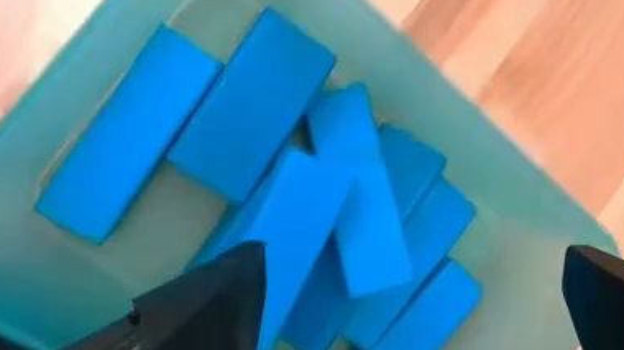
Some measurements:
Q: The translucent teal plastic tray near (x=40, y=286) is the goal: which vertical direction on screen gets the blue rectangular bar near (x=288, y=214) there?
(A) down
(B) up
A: A
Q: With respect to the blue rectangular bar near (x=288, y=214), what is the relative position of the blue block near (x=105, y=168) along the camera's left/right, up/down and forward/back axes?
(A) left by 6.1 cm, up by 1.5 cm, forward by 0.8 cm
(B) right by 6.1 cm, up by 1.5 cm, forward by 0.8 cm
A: A
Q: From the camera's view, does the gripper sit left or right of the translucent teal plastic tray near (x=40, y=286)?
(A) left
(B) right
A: B
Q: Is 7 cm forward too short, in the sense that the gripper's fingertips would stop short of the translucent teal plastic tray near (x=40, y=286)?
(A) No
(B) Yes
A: A
